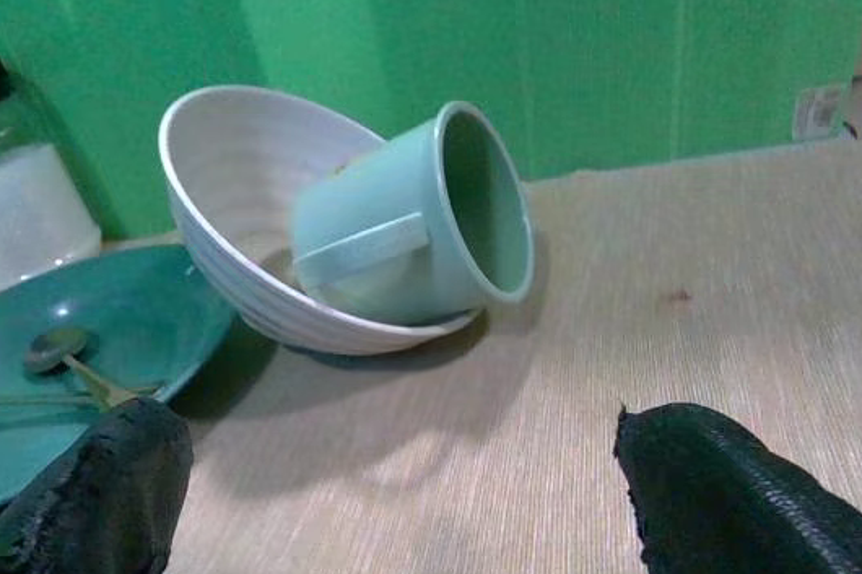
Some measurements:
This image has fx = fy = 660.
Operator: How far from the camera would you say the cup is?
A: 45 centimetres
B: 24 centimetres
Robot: B
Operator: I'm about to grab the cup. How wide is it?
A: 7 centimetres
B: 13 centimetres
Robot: A
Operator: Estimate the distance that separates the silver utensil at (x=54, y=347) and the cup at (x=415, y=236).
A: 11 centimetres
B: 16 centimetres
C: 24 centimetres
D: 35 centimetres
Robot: C
